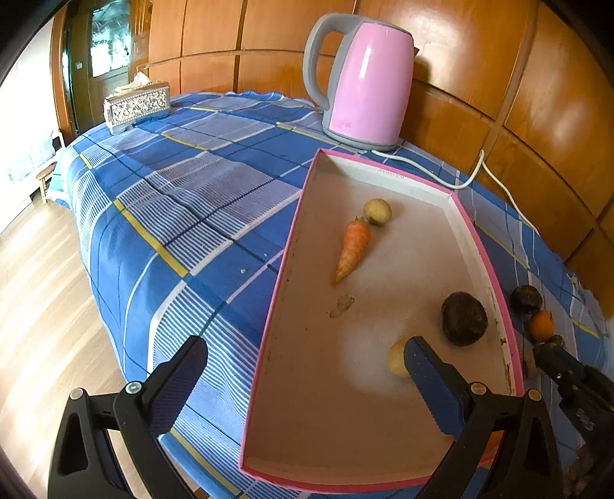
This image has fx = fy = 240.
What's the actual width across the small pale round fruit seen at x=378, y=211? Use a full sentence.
The real-world width of the small pale round fruit seen at x=378, y=211 is close to 2.8 cm.
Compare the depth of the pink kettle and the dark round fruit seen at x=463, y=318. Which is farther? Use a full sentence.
Between the pink kettle and the dark round fruit seen at x=463, y=318, the object deeper in the scene is the pink kettle.
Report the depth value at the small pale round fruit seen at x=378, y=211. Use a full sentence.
The estimated depth of the small pale round fruit seen at x=378, y=211 from the camera is 20.8 cm.
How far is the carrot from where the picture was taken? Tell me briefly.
The depth of the carrot is 17.6 cm.
